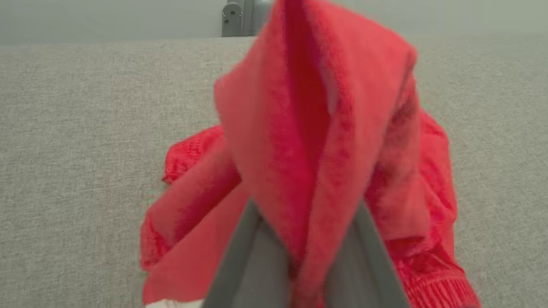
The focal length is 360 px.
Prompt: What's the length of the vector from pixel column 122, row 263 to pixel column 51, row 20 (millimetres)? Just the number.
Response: 550

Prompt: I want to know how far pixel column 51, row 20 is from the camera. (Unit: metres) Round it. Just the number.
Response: 0.58

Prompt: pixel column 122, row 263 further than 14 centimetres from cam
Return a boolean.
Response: True

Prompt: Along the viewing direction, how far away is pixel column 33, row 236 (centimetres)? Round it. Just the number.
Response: 20

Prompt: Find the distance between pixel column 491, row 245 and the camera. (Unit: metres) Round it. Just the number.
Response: 0.23

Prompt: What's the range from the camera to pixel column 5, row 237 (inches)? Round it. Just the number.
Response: 8

